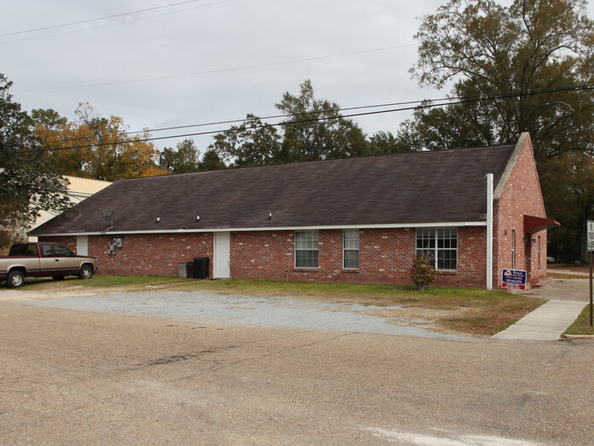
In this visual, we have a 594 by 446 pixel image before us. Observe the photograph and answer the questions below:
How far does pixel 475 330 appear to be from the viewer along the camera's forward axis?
1204 cm

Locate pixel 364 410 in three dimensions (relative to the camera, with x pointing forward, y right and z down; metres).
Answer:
(6.01, 0.70, 1.94)

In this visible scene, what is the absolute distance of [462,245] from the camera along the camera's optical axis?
20.9 m

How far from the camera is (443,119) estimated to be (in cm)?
4886

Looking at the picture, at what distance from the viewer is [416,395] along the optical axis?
660cm

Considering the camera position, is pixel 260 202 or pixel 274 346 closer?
pixel 274 346

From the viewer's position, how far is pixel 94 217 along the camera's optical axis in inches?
1238

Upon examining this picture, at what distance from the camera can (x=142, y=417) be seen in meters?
5.66

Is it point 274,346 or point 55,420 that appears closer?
point 55,420

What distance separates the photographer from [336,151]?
2515 inches

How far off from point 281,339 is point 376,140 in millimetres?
63069

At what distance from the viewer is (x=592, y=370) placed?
8.10 meters

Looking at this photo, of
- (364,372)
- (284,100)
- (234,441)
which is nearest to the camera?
(234,441)

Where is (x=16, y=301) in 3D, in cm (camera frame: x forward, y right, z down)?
(1772, -870, 244)

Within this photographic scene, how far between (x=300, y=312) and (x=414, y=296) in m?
4.94

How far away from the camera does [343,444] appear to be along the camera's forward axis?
499cm

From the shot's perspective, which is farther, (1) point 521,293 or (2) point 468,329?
(1) point 521,293

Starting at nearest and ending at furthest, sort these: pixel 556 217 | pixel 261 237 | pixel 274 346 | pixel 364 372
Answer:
pixel 364 372 < pixel 274 346 < pixel 261 237 < pixel 556 217

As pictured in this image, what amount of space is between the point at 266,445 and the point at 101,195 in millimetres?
32466

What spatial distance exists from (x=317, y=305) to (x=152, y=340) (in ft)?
23.7

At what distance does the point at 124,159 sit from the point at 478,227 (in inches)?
1821

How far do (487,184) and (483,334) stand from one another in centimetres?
1013

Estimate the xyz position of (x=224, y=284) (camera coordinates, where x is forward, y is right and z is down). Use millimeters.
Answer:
(23206, -2914, 2478)
